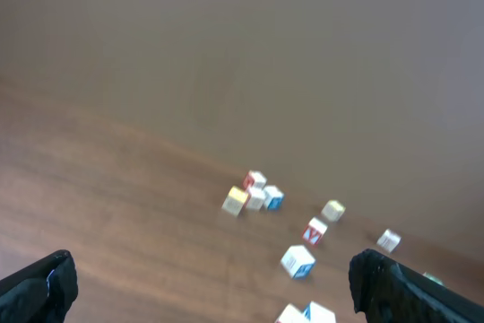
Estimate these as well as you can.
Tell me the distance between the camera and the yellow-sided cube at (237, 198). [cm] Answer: 47.9
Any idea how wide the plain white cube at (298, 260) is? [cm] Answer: 4.4
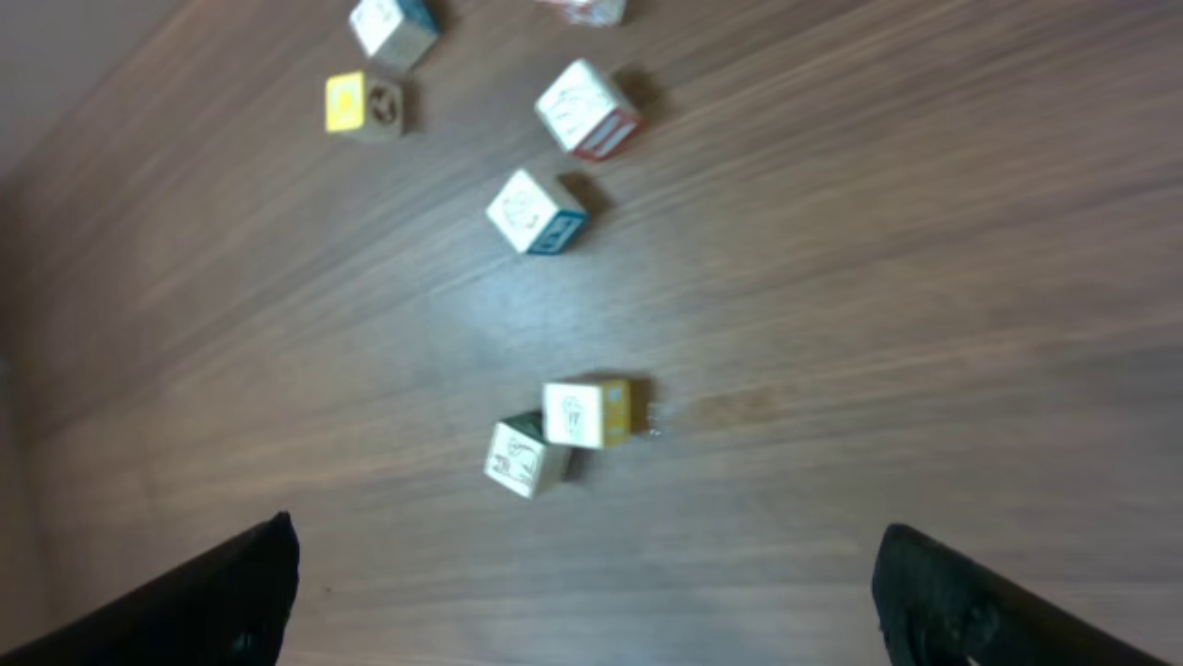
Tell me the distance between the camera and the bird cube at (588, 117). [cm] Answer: 26.6
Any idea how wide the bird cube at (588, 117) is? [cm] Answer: 4.1
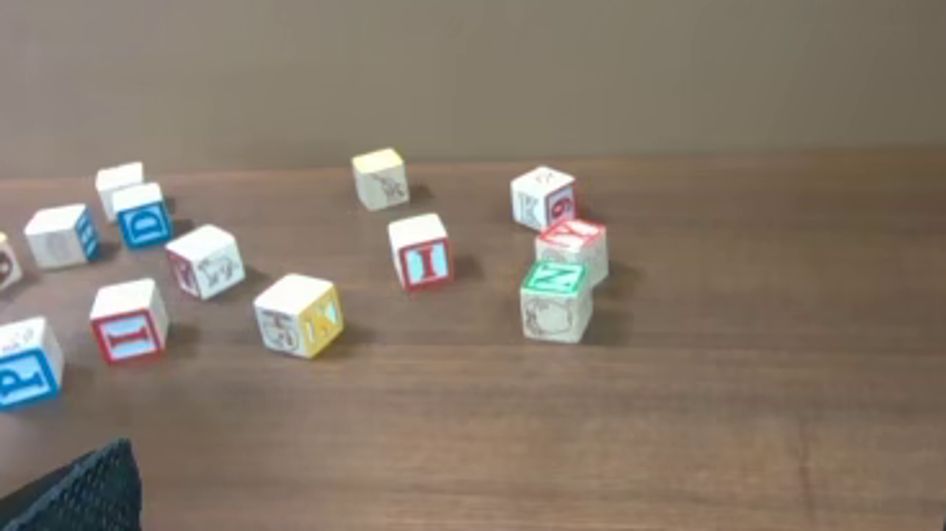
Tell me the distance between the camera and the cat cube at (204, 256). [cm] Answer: 48.0
